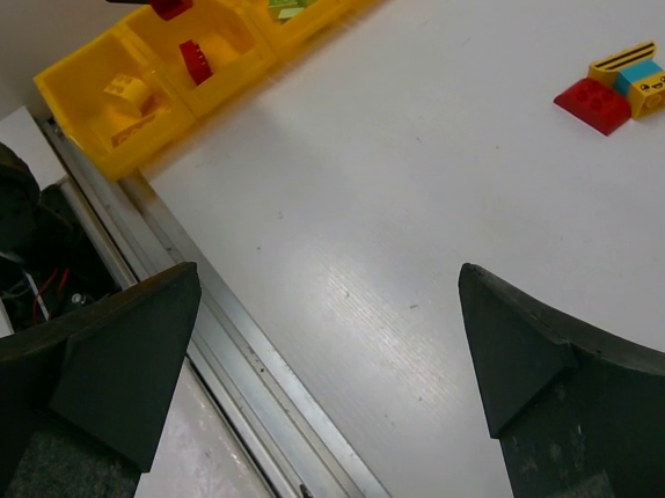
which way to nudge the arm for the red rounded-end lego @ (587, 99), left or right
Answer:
right
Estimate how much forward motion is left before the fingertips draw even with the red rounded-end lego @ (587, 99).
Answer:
approximately 28.0 cm
